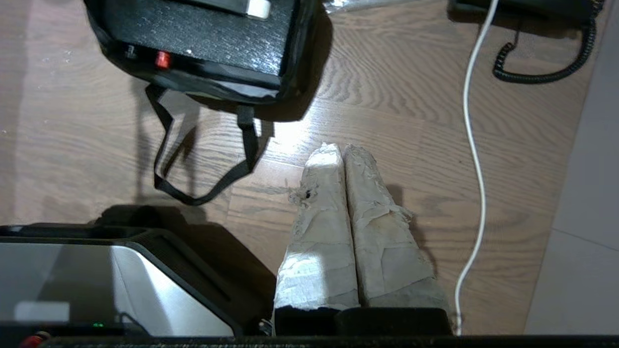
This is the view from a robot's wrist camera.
Input: Is the bag located at <297, 54> out past 0.3m from the camera? Answer yes or no.
Output: Yes
Input: Which is at less depth: the surface at <116, 32> or the surface at <447, 251>?
Output: Pretty sure it's the surface at <116, 32>.
Input: Checking: how far is the surface at <389, 76> from my camera right now? Report lengths in m.
Output: Its depth is about 0.57m.
Input: What's the range from the camera to the surface at <211, 105>? Report lengths in m.
Output: Roughly 0.59m.
Input: The surface at <310, 103> — depth? Report lengths in m.
Output: Close to 0.58m.
Input: How far into the scene is the surface at <16, 217>, counting from the camera? Report lengths in m.
Output: 0.63m or so.
